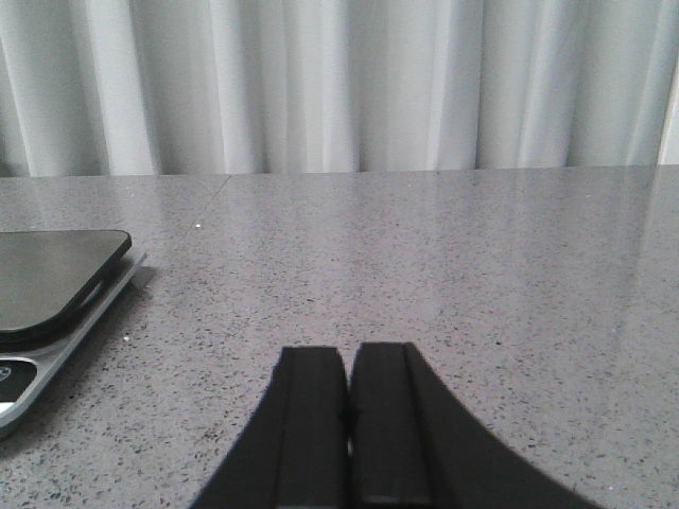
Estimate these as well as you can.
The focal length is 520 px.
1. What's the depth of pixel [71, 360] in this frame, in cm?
Estimated at 30.0 cm.
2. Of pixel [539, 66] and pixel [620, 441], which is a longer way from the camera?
Pixel [539, 66] is the more distant one.
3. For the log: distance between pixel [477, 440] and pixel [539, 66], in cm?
approx 67.3 cm
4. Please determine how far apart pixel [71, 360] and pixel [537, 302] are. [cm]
Just about 29.2 cm.
